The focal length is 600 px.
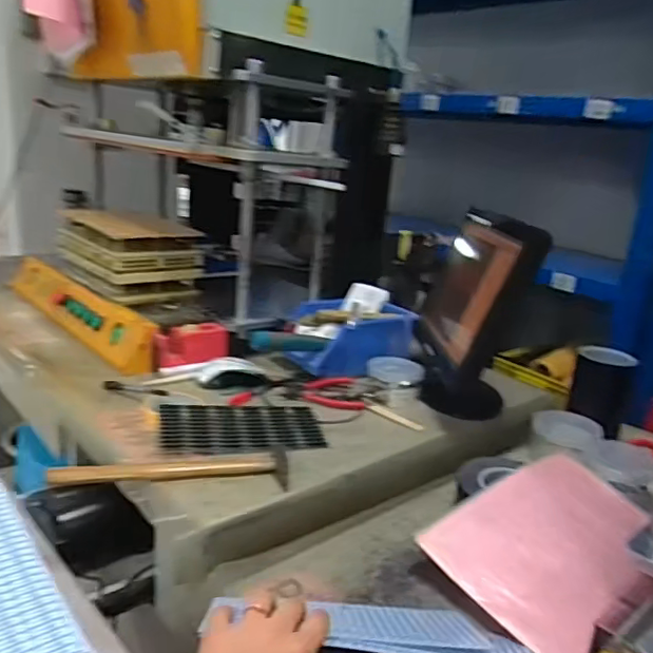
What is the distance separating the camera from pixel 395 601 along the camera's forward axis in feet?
1.974

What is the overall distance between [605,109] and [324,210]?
3.106 feet

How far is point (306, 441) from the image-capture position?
35.35 inches

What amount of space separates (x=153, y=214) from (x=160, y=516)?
1.202 metres

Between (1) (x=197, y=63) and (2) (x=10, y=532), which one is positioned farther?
(1) (x=197, y=63)

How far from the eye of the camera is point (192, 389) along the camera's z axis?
3.348ft

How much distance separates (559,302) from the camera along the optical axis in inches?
71.22

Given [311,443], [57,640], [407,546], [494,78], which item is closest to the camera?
[57,640]

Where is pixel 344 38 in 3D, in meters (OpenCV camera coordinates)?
(0.035, -0.547, 1.154)

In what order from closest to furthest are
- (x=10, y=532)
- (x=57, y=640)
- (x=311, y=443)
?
1. (x=57, y=640)
2. (x=10, y=532)
3. (x=311, y=443)

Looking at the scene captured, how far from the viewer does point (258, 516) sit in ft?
2.323

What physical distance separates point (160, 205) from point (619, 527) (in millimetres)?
1459

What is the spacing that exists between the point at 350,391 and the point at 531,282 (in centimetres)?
105.7

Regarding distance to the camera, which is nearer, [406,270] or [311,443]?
[311,443]

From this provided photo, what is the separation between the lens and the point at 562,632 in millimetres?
539

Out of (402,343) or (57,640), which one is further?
(402,343)

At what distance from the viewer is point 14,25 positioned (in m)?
1.742

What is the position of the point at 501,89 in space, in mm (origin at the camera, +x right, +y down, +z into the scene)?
(607, -821, 2082)

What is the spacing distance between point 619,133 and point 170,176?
50.41 inches

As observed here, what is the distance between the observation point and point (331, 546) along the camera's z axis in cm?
66.8

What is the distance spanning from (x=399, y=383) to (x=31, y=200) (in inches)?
53.51

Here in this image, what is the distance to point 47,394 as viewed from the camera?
994mm

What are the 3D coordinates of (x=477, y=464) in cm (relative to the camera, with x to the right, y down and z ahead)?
(19.2, 17.6, 75.9)
